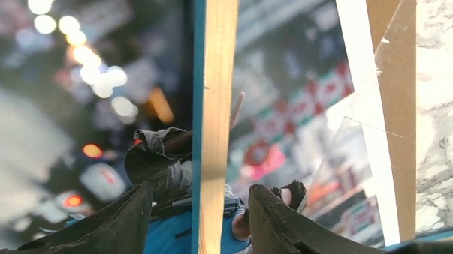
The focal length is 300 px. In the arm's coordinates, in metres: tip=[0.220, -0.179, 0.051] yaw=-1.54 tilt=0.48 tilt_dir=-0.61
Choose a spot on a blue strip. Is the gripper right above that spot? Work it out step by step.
Blue strip: at (201, 33)
Going straight down, the gripper lands at: (193, 173)
Gap right in the image: about 0.007 m
Gap up in the image: about 0.073 m
Image right, in the arm's axes = (cos(yaw), sin(yaw)) = (cos(-1.54), sin(-1.54)) = (0.031, -1.000)
Image up, in the arm's axes = (-sin(yaw), cos(yaw)) = (1.000, 0.031)
Move = gap right * image right + gap up * image up = 0.007 * (0.031, -1.000) + 0.073 * (1.000, 0.031) = (0.073, -0.005) m
Goal = tip + move = (0.220, -0.179) + (0.073, -0.005) = (0.293, -0.184) m
Distance to move = sqrt(0.073^2 + (-0.005)^2) = 0.073 m
Lined up (within 0.02 m)? 0.073 >= 0.02, so no
